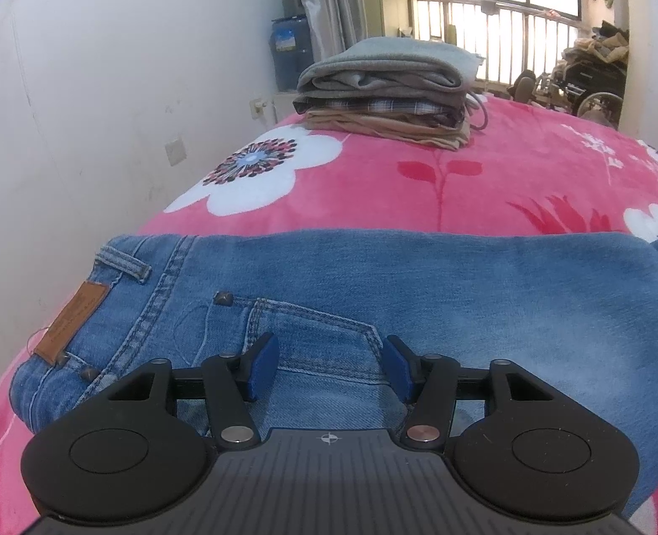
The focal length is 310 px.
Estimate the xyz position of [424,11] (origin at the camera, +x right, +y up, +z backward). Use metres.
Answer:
(0.937, 2.532, -2.227)

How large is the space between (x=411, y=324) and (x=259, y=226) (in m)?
0.159

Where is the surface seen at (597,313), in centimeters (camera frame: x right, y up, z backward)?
(16.3, -2.7, -13.7)

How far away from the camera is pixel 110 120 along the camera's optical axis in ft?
2.414

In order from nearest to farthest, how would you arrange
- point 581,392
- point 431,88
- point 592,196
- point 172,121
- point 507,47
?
point 581,392, point 592,196, point 431,88, point 172,121, point 507,47

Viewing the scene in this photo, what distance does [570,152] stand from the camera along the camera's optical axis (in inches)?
13.74

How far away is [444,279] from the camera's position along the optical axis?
161mm

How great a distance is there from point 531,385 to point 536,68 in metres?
3.430

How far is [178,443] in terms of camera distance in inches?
2.15

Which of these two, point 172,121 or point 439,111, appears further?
point 172,121

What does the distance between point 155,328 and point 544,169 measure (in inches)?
16.86

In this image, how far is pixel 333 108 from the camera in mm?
402

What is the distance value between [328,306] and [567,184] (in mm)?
333

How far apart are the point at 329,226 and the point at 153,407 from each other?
0.202 meters

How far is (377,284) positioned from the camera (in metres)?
0.163

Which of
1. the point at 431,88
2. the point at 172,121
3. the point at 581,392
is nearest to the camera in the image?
the point at 581,392

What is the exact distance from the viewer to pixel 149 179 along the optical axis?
0.949 m

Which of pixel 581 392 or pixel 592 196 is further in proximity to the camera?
pixel 592 196

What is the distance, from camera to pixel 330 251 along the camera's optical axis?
0.173 m

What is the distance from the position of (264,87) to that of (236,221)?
1355mm

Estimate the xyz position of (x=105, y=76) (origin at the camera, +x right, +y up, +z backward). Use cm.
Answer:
(-69.7, 59.7, -65.4)

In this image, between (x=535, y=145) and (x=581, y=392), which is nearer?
(x=581, y=392)

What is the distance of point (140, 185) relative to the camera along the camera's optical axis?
92.4cm
